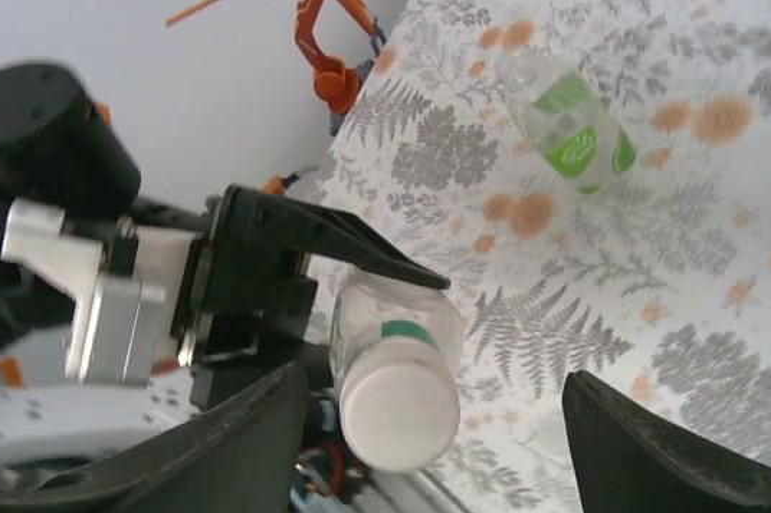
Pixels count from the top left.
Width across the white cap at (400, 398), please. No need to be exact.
around 4 cm
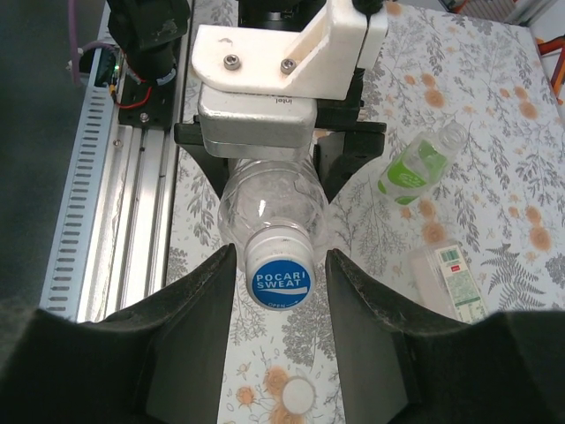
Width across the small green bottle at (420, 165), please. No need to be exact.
around 6 cm
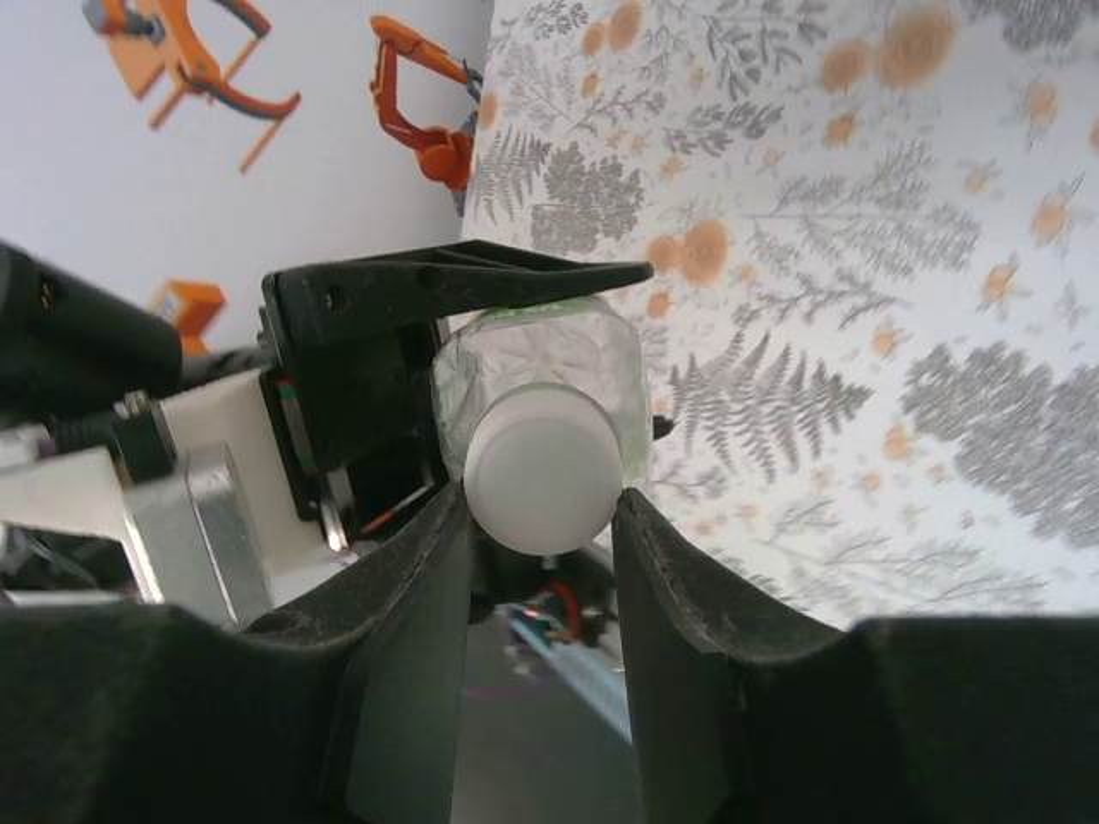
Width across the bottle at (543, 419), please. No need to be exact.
around 6 cm
